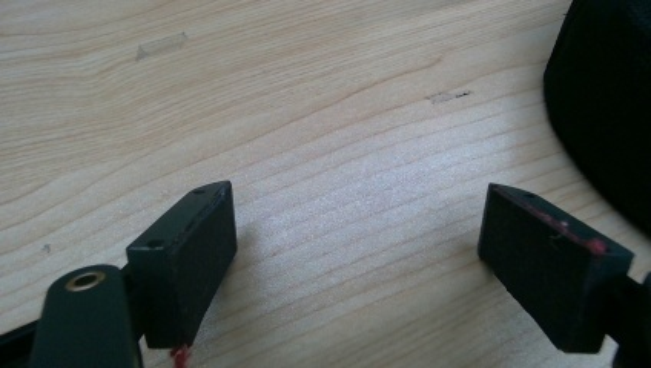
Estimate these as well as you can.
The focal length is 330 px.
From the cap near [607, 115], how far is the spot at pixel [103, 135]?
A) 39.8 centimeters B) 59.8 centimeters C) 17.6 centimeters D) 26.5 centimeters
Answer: C
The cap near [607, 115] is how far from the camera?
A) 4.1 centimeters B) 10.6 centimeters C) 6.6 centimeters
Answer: B
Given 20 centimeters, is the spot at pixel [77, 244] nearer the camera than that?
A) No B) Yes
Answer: B
